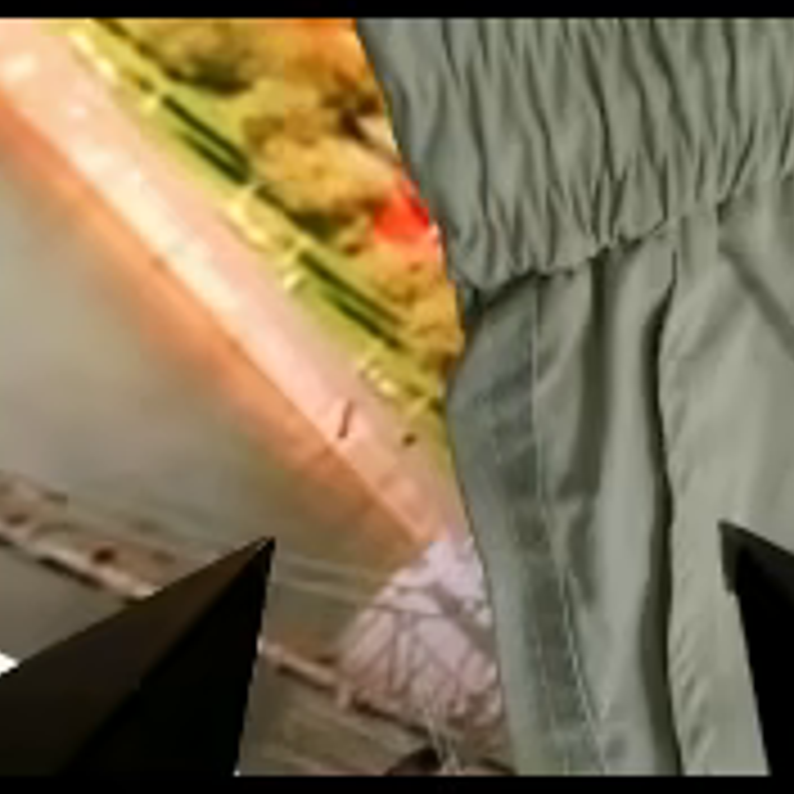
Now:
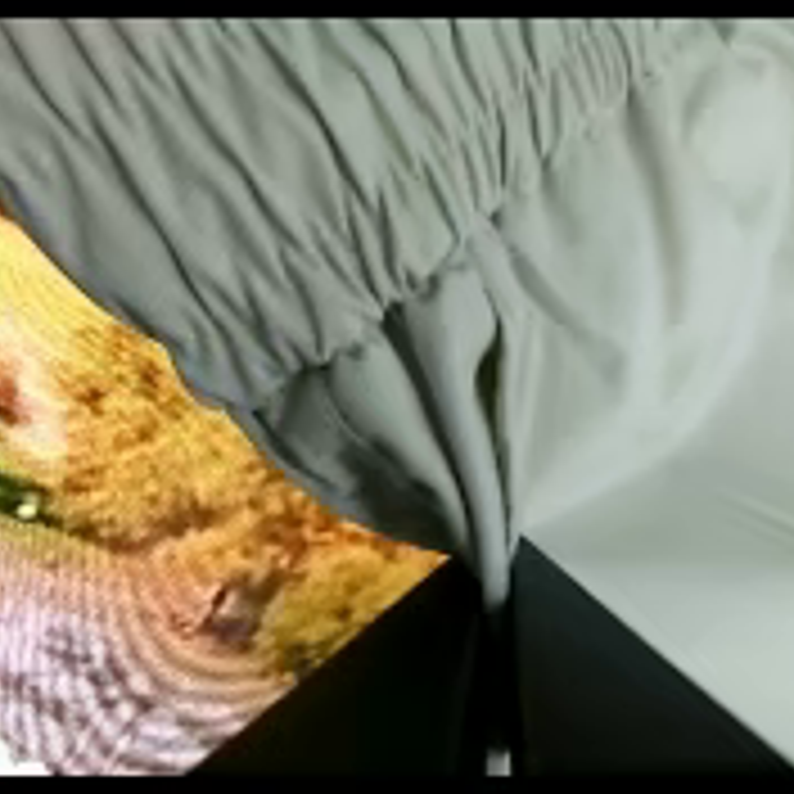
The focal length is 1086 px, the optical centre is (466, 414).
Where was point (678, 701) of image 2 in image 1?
on the gripper
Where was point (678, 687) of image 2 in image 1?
on the gripper
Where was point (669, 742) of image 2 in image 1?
on the gripper
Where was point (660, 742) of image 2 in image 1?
on the gripper
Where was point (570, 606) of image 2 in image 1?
on the gripper
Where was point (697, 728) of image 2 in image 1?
on the gripper
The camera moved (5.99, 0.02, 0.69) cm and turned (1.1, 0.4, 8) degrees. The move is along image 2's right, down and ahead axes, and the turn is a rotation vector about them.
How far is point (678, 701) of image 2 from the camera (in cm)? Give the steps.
Same point in image 1: it moves with the camera, so can't triangulate
Depth by eye ≈ 12.7 cm
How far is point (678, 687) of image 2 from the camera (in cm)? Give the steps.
Same point in image 1: it moves with the camera, so can't triangulate
Depth by eye ≈ 13.0 cm
